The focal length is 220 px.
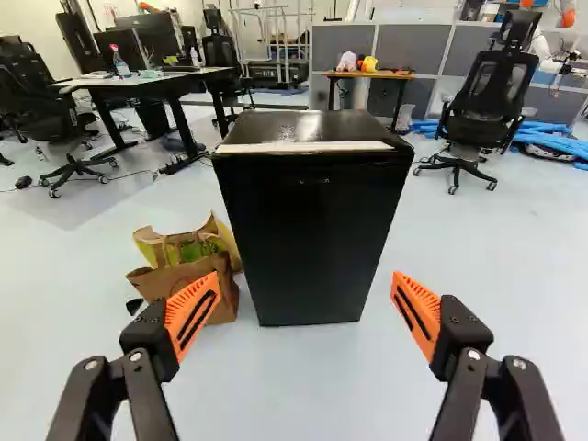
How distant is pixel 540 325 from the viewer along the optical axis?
95.1 cm

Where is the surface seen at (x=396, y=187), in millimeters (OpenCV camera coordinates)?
(228, -104, 534)

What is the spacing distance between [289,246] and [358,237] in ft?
0.662

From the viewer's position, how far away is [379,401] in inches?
29.91

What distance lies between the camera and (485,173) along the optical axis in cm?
205.1

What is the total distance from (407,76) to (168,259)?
2.830 m

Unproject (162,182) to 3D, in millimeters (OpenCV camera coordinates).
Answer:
(-1269, -431, 1951)

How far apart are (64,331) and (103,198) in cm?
123.2

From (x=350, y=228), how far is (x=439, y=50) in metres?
3.091

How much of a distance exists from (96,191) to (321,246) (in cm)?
223.3

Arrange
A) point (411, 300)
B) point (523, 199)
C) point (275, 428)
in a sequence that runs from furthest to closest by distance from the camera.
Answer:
point (523, 199) → point (275, 428) → point (411, 300)

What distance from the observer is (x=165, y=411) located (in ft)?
0.272

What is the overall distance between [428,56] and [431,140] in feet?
3.085

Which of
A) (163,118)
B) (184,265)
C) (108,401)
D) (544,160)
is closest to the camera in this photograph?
(108,401)

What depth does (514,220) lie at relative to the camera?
4.984ft

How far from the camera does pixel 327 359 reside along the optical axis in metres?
0.861

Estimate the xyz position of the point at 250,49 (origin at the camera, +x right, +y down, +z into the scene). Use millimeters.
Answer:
(-1663, -5676, 6751)

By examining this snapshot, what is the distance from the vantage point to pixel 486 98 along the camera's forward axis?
4.711 feet

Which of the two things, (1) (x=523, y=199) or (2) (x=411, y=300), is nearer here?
(2) (x=411, y=300)

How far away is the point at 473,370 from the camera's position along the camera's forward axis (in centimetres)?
9.7

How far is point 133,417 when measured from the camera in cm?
8.0

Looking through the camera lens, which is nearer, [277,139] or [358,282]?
[277,139]

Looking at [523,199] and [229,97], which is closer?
[523,199]
